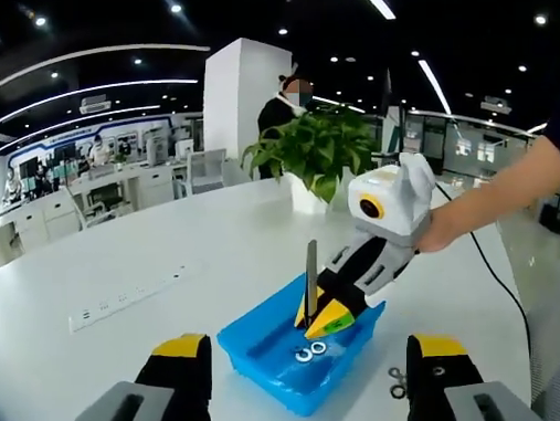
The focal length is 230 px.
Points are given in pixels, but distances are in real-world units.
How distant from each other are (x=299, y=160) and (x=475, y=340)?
0.549 meters

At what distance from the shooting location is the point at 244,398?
0.178 metres

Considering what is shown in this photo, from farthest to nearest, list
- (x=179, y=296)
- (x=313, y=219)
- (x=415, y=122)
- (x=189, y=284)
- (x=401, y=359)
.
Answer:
(x=415, y=122), (x=313, y=219), (x=189, y=284), (x=179, y=296), (x=401, y=359)

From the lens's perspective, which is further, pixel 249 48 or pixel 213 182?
pixel 249 48

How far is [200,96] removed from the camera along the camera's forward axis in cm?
508.1

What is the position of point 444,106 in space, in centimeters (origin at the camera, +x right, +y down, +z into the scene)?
(371.6, -257.8, 407.9)

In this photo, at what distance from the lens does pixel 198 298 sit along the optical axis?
34.1 centimetres

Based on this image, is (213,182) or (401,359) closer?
(401,359)

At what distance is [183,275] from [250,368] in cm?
27.5

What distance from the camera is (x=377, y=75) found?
3.979m

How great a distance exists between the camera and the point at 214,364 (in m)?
0.221

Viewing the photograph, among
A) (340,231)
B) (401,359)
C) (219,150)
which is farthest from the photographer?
(219,150)

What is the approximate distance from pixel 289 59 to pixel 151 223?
146.75 inches

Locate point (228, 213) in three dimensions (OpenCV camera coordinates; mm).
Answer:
(-170, 9, 754)

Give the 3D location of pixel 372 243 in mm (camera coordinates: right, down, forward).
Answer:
(99, 35, 235)

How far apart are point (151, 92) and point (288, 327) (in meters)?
6.159

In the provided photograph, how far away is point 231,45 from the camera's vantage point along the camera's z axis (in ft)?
9.254

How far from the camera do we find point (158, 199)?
2.353 meters

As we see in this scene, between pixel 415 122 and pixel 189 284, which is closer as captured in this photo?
pixel 189 284

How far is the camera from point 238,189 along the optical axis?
109.8 centimetres

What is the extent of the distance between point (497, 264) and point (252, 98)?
335.9cm

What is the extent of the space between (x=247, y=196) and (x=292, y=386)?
832mm

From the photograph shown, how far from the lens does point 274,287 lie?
369 mm
